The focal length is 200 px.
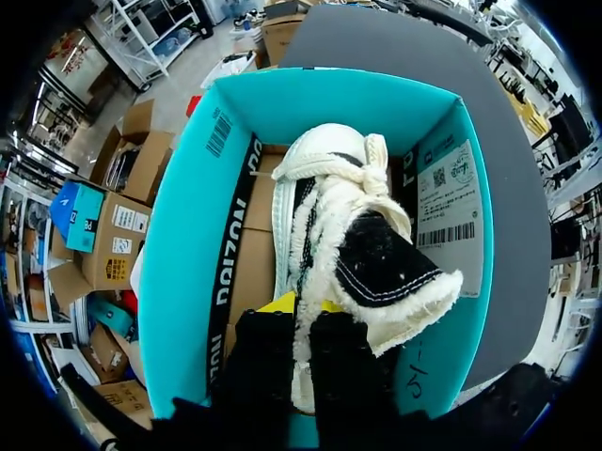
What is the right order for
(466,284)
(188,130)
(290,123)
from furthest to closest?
(290,123)
(188,130)
(466,284)

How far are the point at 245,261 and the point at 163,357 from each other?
156 mm

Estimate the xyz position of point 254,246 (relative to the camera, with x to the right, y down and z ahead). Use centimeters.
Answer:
(-6.0, 3.2, 24.1)

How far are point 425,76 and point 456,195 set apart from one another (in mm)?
366

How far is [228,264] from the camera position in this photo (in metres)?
0.20

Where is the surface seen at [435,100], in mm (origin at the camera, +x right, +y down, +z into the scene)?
(115, -105, 119)

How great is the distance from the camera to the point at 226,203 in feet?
0.61

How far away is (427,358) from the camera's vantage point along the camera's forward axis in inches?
4.53

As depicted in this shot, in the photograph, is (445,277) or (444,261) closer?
(445,277)

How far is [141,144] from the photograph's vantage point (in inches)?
41.04

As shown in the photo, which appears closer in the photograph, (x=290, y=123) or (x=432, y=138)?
(x=432, y=138)

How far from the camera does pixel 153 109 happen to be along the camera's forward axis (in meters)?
1.48

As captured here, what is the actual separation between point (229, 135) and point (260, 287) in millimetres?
174

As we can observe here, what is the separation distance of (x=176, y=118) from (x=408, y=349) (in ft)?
6.64

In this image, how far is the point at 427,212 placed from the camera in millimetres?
166

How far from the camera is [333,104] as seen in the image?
16.2 cm

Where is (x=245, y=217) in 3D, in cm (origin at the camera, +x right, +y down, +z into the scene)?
(-7.3, -0.4, 24.8)

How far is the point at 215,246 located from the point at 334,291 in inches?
5.01

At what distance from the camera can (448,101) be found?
11.5 centimetres

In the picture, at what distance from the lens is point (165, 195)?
0.11 meters

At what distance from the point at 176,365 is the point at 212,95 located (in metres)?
0.23

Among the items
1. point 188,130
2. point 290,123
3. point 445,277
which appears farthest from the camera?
point 290,123

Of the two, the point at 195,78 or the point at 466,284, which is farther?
the point at 195,78
